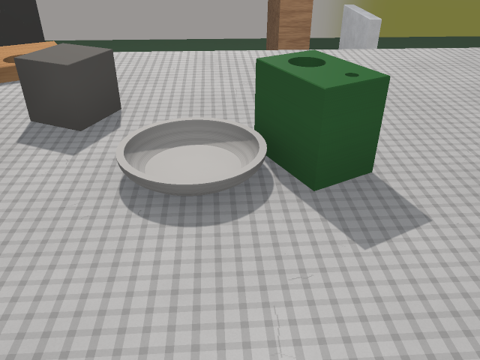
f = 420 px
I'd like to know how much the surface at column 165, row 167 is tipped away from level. Approx. 0°.
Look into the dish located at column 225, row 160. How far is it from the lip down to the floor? Approx. 14mm.
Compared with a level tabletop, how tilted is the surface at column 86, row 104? Approx. 90°.
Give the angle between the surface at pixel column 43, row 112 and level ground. Approx. 90°.
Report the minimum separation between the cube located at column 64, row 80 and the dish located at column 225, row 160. Approx. 60mm.
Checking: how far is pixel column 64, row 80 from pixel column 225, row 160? Approx. 129mm.
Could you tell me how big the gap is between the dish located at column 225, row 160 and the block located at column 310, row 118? Approx. 5mm.
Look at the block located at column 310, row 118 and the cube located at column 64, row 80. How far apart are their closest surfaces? Approx. 127mm.
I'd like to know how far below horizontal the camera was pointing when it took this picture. Approx. 31°.
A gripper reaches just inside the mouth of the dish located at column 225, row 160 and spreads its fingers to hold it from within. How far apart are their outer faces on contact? Approx. 81mm.
